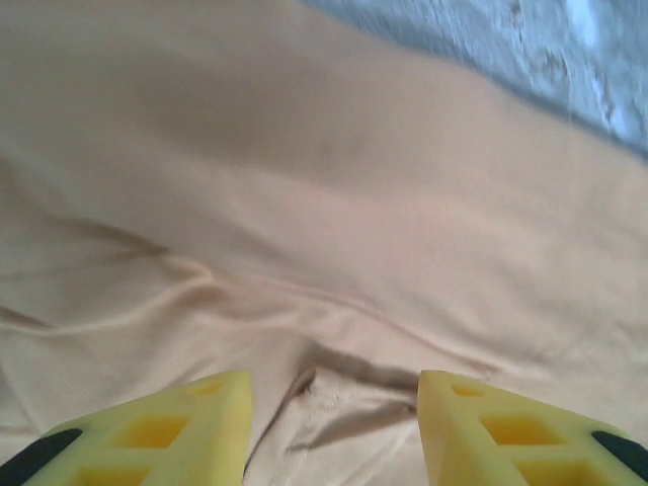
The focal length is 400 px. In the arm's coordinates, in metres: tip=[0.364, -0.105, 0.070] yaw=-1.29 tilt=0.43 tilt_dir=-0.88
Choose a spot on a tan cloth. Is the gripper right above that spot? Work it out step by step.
Tan cloth: at (257, 187)
Where the gripper would land: (273, 302)
Offset right in the image ~ -0.004 m
Offset up in the image ~ 0.042 m
Image right, in the arm's axes = (cos(yaw), sin(yaw)) = (cos(-1.29), sin(-1.29)) = (0.277, -0.961)
Image up, in the arm's axes = (-sin(yaw), cos(yaw)) = (0.961, 0.277)
Move = offset right * image right + offset up * image up = -0.004 * (0.277, -0.961) + 0.042 * (0.961, 0.277) = (0.039, 0.015) m
New position = tip + move = (0.364, -0.105) + (0.039, 0.015) = (0.403, -0.090) m
Distance to move = sqrt(0.039**2 + 0.015**2) = 0.042 m
Lined up (within 0.02 m)? 0.042 >= 0.02, so no
